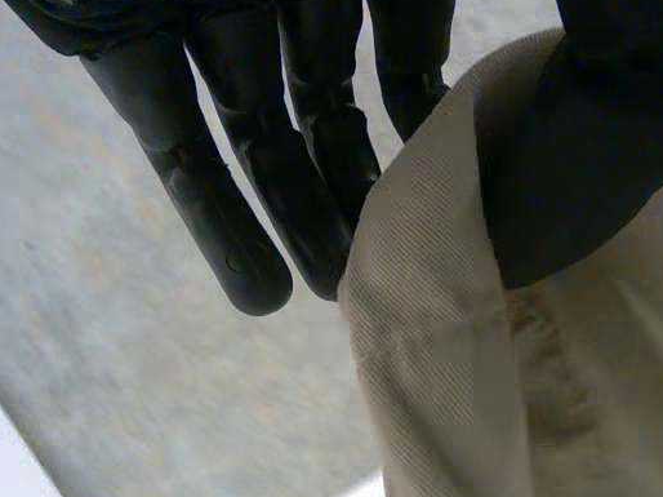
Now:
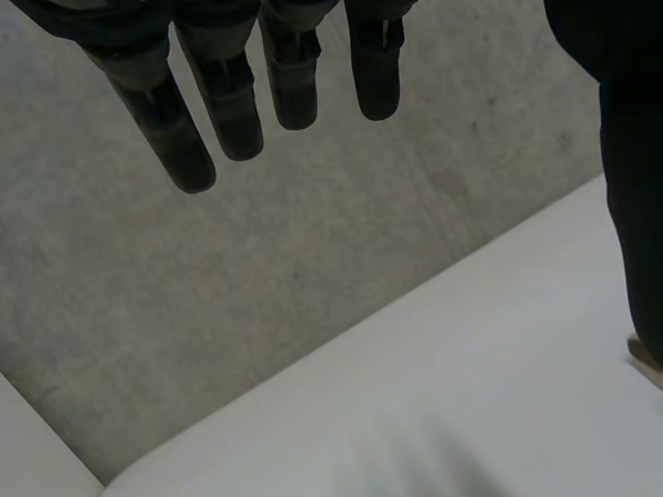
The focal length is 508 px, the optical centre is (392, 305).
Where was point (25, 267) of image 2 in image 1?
[97, 395]
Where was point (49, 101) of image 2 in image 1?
[133, 244]
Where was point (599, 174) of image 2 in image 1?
out of view
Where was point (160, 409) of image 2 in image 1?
out of view
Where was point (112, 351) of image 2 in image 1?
[170, 478]
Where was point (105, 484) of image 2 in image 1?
out of view
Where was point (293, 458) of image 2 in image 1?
out of view
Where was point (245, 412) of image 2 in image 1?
out of view
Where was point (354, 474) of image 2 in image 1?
out of view
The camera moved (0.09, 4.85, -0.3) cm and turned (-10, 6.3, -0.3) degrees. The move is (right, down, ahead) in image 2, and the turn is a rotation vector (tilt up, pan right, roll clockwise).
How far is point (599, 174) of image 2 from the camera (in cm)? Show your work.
Same point in image 1: out of view, so can't triangulate
Depth ≈ 74.3 cm
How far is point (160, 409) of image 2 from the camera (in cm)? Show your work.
Same point in image 1: out of view, so can't triangulate
Depth ≈ 66.4 cm
